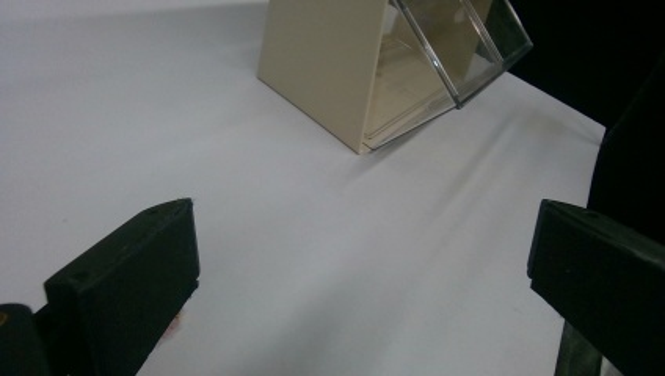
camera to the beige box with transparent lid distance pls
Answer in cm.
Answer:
Around 25.0 cm.
